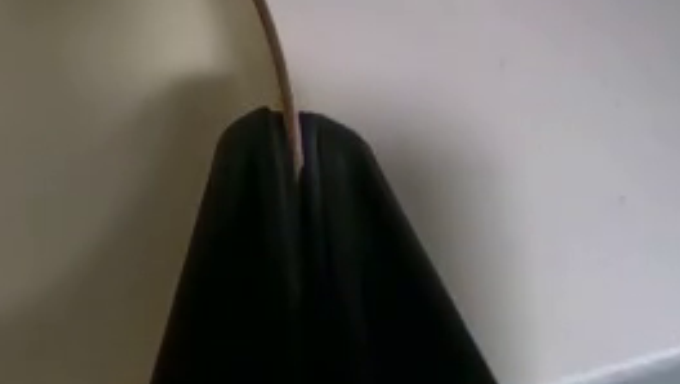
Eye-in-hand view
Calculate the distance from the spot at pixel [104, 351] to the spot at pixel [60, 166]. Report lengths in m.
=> approx. 0.035 m
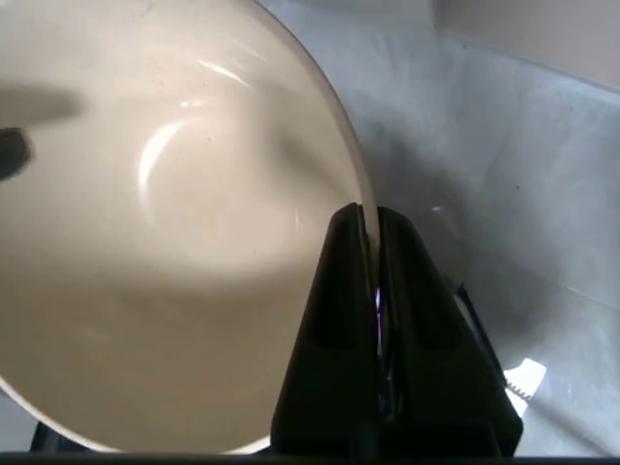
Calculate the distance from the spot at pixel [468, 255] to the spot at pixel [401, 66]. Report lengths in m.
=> approx. 0.300 m
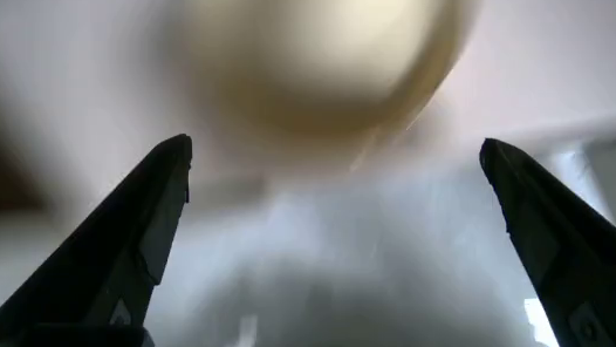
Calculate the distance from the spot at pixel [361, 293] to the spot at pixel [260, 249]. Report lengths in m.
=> approx. 0.184 m
